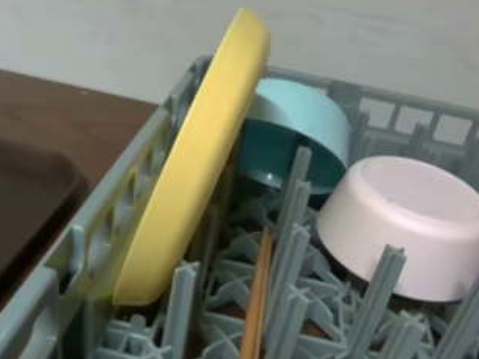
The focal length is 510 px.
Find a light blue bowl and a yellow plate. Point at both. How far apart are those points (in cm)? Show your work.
Light blue bowl: at (294, 117), depth ≈ 35.5 cm
Yellow plate: at (218, 109), depth ≈ 23.4 cm
Difference in the image plane ≈ 5.5 cm
Depth difference = 35.5 − 23.4 = 12.1 cm
Straight-line distance = √(difference in the image plane² + depth difference²) = √(5.5² + 12.1²) = 13.3 cm
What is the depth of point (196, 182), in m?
0.228
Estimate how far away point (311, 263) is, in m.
0.378
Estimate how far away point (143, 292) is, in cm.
24.1
